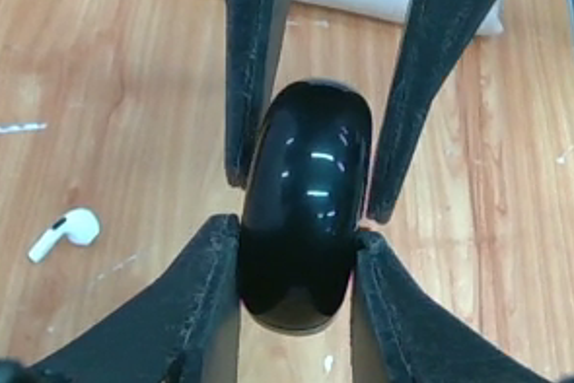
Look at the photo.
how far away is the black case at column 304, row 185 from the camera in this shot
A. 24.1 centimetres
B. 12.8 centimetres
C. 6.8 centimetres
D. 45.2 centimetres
B. 12.8 centimetres
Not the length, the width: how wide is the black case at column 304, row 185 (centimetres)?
2.0 centimetres.
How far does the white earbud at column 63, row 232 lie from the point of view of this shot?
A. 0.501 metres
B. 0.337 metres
B. 0.337 metres
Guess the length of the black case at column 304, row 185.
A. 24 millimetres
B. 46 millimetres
B. 46 millimetres
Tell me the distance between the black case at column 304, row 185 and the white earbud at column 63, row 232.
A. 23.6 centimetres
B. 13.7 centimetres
A. 23.6 centimetres
